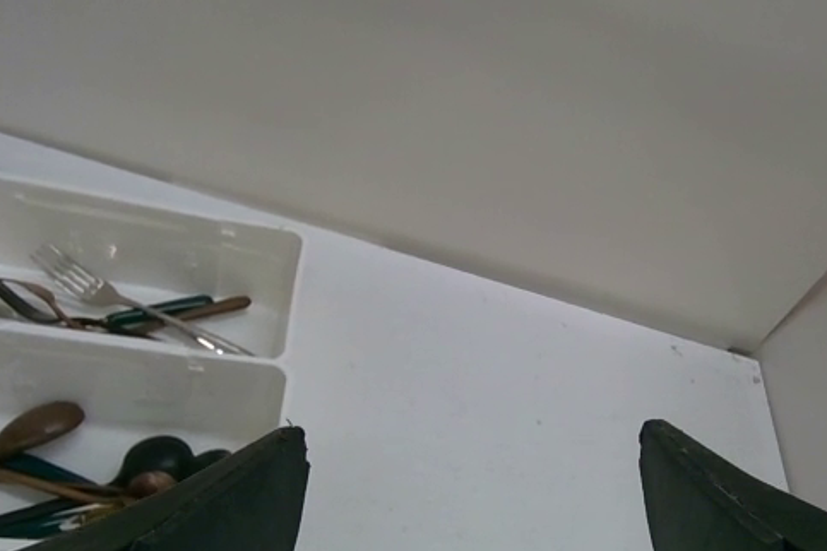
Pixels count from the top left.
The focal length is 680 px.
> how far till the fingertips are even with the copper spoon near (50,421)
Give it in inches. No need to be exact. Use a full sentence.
Ignoring sideways offset, the copper spoon near (50,421) is ahead of the fingertips along the gripper's axis by 7 inches.
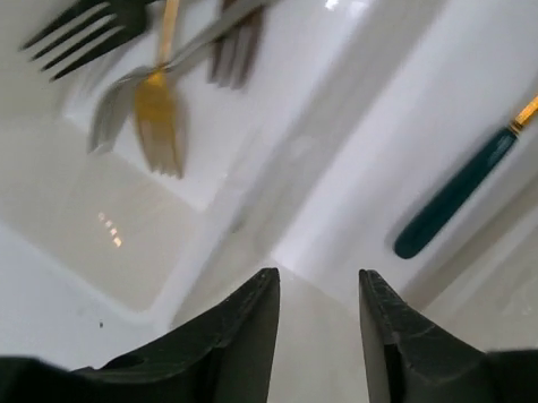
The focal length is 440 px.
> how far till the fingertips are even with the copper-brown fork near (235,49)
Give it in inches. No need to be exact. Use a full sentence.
Ignoring sideways offset, the copper-brown fork near (235,49) is ahead of the fingertips along the gripper's axis by 5 inches.
